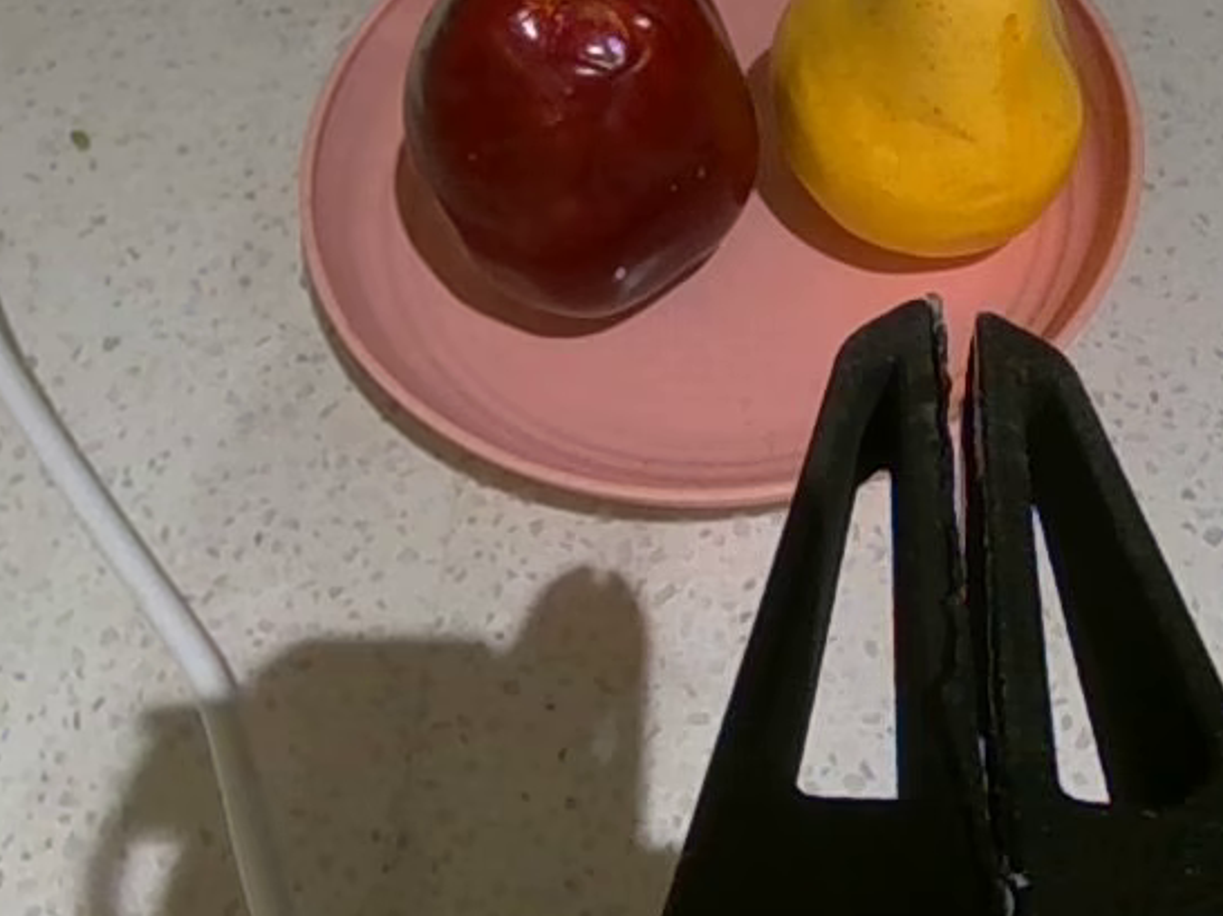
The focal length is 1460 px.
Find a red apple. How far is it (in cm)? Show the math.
Location: (576, 97)
Endpoints: (437, 200), (715, 15)
Span in pixels = sqrt((715 - 437)^2 + (200 - 15)^2) = 334 px
Real span ≈ 6.8 cm
Distance = focal length * real span / span in pixels = 1460 * 6.8 / 334 = 29.7 cm
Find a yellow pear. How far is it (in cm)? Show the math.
Location: (926, 86)
Endpoints: (775, 95), (1065, 50)
Span in pixels = sqrt((1065 - 775)^2 + (95 - 50)^2) = 293 px
Real span ≈ 6.6 cm
Distance = focal length * real span / span in pixels = 1460 * 6.6 / 293 = 32.9 cm
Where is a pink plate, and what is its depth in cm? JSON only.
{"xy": [646, 410], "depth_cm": 33.0}
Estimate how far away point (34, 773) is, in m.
0.29
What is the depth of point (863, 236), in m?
0.34
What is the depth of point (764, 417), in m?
0.33
